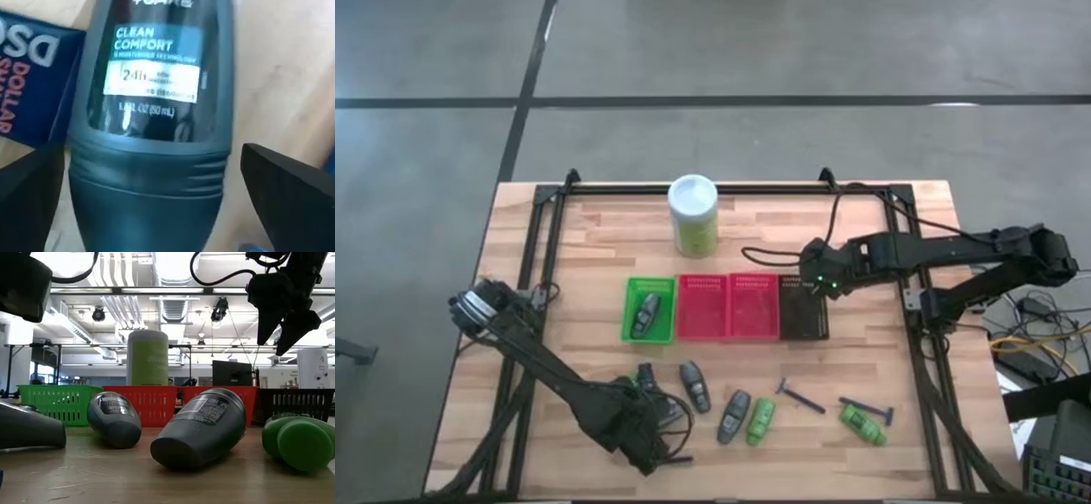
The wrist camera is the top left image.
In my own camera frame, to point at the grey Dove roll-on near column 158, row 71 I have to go up.
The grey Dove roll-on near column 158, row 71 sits 79 millimeters from the camera.
